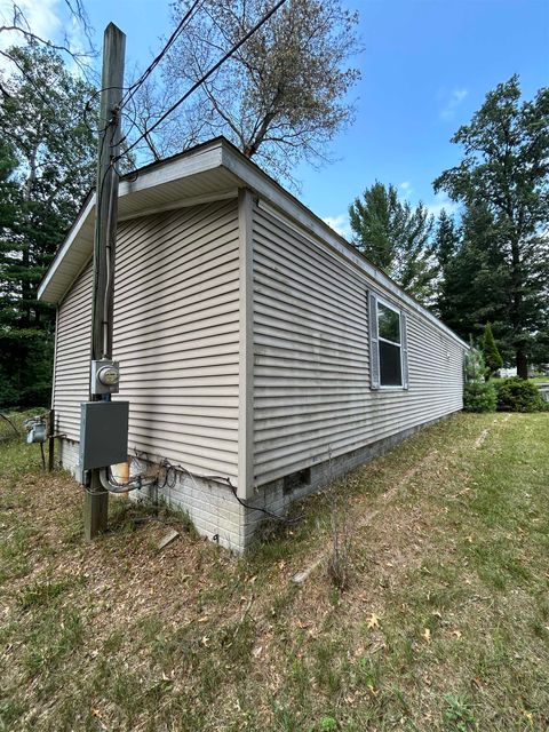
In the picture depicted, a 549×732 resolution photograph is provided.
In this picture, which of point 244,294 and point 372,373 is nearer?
point 244,294

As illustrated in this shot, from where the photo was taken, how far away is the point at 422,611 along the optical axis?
2260 millimetres

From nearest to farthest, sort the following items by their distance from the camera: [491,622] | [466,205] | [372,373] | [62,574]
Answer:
1. [491,622]
2. [62,574]
3. [372,373]
4. [466,205]

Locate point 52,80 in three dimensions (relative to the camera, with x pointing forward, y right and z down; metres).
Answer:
(12.70, -8.58, -11.01)

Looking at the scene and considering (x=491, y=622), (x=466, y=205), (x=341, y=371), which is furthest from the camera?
(x=466, y=205)

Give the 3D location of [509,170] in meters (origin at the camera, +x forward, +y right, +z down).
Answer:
(19.97, 14.26, -11.83)

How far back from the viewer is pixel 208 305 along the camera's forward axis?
10.8 feet

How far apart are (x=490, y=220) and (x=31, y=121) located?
23.8 meters

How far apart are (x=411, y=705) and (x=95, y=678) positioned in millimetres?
1738

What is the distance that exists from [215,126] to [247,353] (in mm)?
10366

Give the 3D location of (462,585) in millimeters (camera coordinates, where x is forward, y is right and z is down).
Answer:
(2502, 1430, 1665)

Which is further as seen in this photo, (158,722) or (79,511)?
(79,511)

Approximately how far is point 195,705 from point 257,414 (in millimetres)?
1867

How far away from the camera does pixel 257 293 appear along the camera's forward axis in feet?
10.3

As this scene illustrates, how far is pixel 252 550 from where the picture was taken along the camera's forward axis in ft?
9.51

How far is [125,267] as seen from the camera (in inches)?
182

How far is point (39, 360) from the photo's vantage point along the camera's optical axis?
13.5m

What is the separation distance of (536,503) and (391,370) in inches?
120

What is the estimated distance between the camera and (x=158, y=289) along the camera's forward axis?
399 centimetres

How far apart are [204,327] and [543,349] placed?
2141 centimetres

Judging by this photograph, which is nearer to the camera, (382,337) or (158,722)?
(158,722)

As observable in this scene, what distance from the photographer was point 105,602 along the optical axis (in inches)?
99.3

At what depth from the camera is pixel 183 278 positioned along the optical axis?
3637mm
